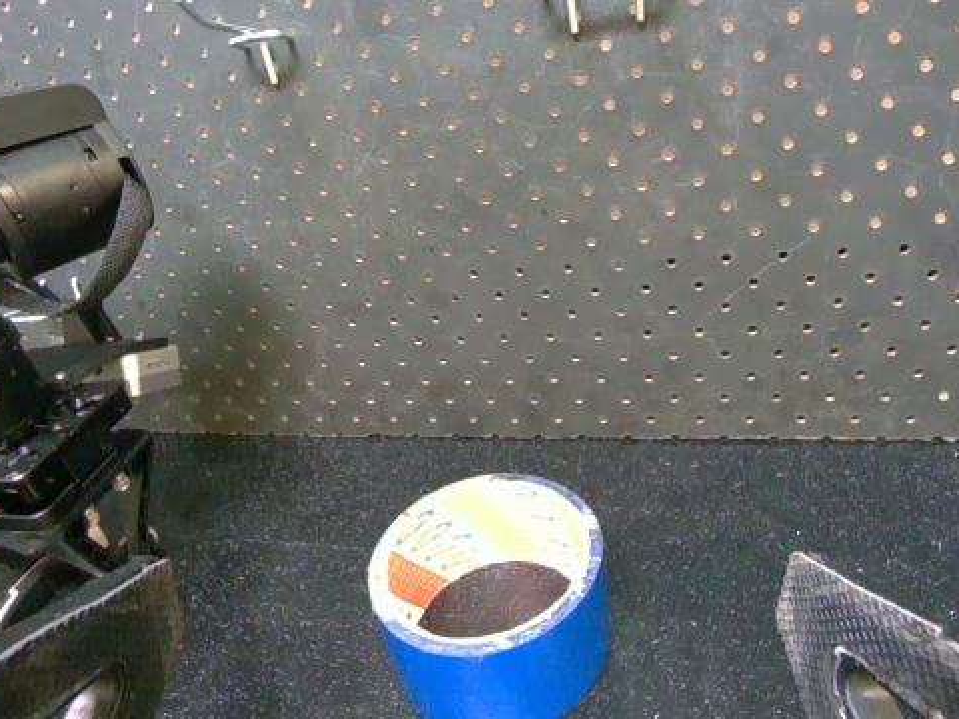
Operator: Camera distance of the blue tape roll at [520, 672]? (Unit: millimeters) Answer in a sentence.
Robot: The camera is 221 millimeters from the blue tape roll at [520, 672].
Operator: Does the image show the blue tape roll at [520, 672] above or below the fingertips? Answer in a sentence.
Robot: The blue tape roll at [520, 672] appears below the fingertips in the image.
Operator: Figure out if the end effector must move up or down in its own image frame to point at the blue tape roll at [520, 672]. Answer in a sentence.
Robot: The gripper should go down.
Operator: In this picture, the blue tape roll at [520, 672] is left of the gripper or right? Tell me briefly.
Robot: Looks like right.
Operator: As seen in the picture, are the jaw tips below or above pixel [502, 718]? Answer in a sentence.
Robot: The jaw tips appear above pixel [502, 718] in the picture.
